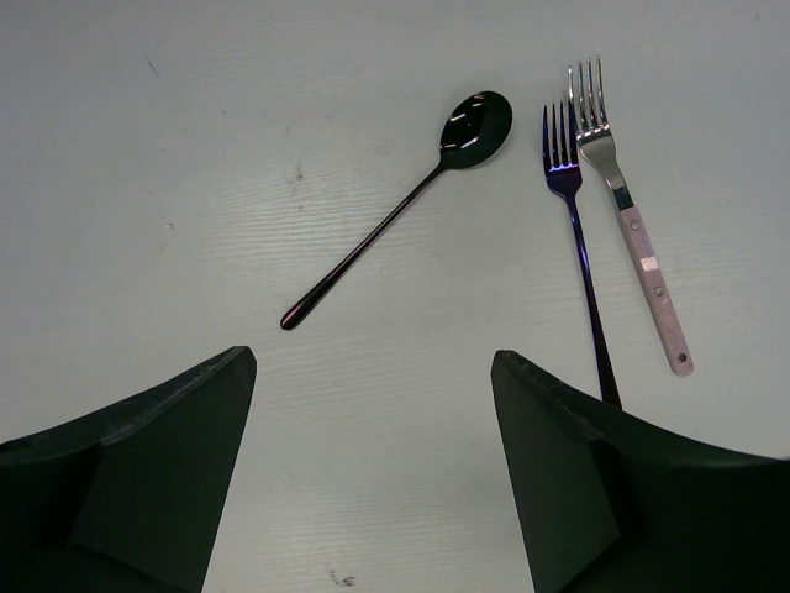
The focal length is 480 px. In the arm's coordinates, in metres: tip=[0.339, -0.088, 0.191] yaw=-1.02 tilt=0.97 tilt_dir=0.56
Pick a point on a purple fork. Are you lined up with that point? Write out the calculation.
Purple fork: at (580, 247)
Spot straight below the gripper: (384, 354)
Gap right in the image ≈ 0.130 m
Gap up in the image ≈ 0.072 m
Image right, in the arm's axes = (cos(yaw), sin(yaw)) = (cos(-1.02), sin(-1.02)) = (0.523, -0.852)
Image up, in the arm's axes = (-sin(yaw), cos(yaw)) = (0.852, 0.523)
Move = gap right × image right + gap up × image up = 0.130 × (0.523, -0.852) + 0.072 × (0.852, 0.523) = (0.129, -0.073) m
Goal = tip + move = (0.339, -0.088) + (0.129, -0.073) = (0.468, -0.161) m
Distance to move = √(0.129² + (-0.073)²) = 0.148 m
Lined up (within 0.02 m)? 0.148 ≥ 0.02, so no
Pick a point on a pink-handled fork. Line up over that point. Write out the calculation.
Pink-handled fork: at (642, 260)
Spot straight below the gripper: (384, 354)
Gap right in the image ≈ 0.168 m
Gap up in the image ≈ 0.063 m
Image right, in the arm's axes = (cos(yaw), sin(yaw)) = (cos(-1.02), sin(-1.02)) = (0.523, -0.852)
Image up, in the arm's axes = (-sin(yaw), cos(yaw)) = (0.852, 0.523)
Move = gap right × image right + gap up × image up = 0.168 × (0.523, -0.852) + 0.063 × (0.852, 0.523) = (0.142, -0.110) m
Goal = tip + move = (0.339, -0.088) + (0.142, -0.110) = (0.481, -0.198) m
Distance to move = √(0.142² + (-0.110)²) = 0.180 m
Already lined up (within 0.02 m)? 0.180 ≥ 0.02, so no
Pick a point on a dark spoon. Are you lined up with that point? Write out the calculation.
Dark spoon: at (475, 131)
Spot straight below the gripper: (384, 354)
Gap right in the image ≈ 0.058 m
Gap up in the image ≈ 0.144 m
Image right, in the arm's axes = (cos(yaw), sin(yaw)) = (cos(-1.02), sin(-1.02)) = (0.523, -0.852)
Image up, in the arm's axes = (-sin(yaw), cos(yaw)) = (0.852, 0.523)
Move = gap right × image right + gap up × image up = 0.058 × (0.523, -0.852) + 0.144 × (0.852, 0.523) = (0.153, 0.026) m
Goal = tip + move = (0.339, -0.088) + (0.153, 0.026) = (0.492, -0.062) m
Distance to move = √(0.153² + 0.026²) = 0.155 m
Lined up (within 0.02 m)? 0.155 ≥ 0.02, so no
